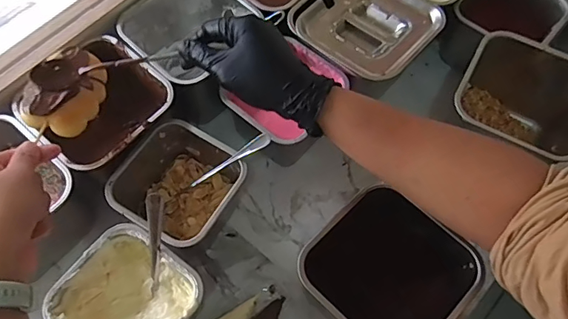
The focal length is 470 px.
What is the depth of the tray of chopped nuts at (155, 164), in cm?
52.0
